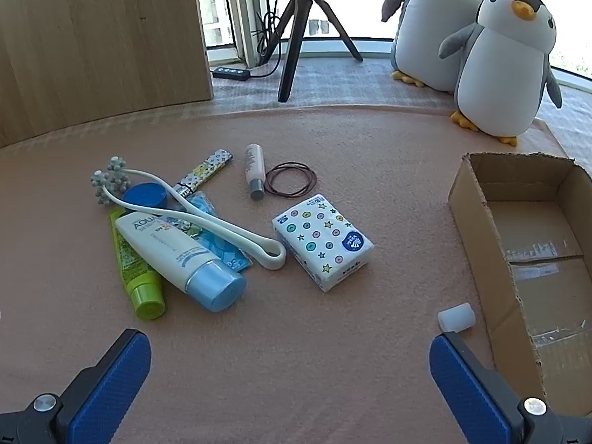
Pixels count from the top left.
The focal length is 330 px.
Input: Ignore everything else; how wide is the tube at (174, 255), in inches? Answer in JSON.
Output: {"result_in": 1.6}
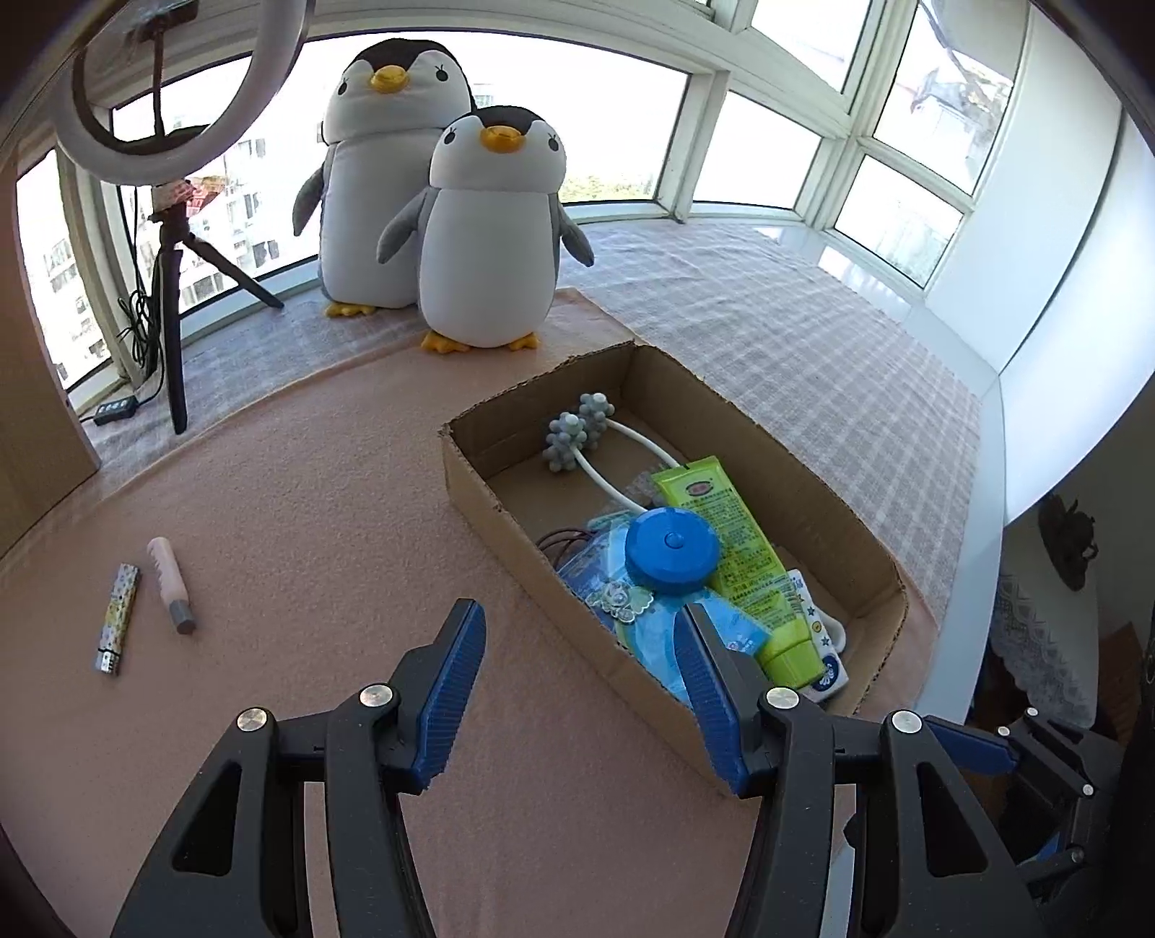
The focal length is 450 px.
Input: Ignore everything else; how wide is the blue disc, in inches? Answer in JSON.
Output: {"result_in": 1.9}
